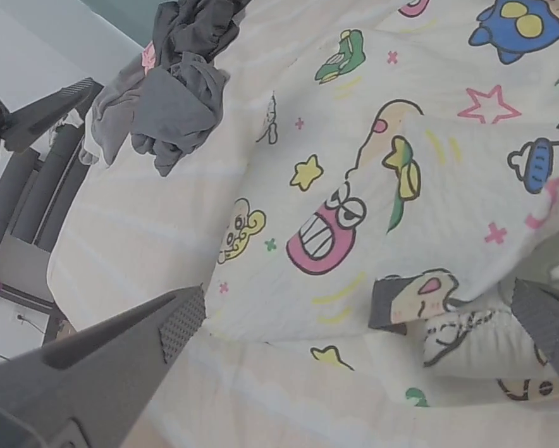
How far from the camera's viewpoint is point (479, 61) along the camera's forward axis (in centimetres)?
11.7

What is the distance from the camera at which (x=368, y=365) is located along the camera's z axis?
14.6 centimetres

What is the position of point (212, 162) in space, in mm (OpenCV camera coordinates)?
(-75, -64, 359)

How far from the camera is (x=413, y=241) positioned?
0.122 meters

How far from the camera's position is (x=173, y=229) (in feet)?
1.205

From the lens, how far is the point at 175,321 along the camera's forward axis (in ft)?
0.303

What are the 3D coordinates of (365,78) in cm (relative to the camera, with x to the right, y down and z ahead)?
(4.6, -8.0, 16.5)

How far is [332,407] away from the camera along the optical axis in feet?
0.531

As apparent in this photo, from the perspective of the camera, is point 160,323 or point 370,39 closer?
point 160,323

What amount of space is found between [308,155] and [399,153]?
2.46 inches

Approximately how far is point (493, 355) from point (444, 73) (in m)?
0.123

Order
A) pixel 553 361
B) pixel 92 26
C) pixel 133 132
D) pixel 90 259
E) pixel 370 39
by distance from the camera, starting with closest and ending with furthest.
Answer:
pixel 553 361, pixel 370 39, pixel 133 132, pixel 90 259, pixel 92 26

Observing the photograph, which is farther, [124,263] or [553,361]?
[124,263]

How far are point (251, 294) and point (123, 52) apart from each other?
2687 millimetres

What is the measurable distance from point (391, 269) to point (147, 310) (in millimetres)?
87

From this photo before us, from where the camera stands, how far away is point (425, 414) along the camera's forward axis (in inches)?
5.00

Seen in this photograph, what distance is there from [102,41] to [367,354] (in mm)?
2764

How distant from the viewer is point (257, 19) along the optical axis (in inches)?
18.08

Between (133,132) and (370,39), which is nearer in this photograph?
(370,39)

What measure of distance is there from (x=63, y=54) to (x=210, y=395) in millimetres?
2641

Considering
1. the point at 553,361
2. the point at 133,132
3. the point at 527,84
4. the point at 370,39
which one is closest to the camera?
the point at 553,361

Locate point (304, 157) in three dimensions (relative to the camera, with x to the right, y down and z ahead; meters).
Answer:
(0.014, -0.038, 0.191)

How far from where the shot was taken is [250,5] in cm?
53.1
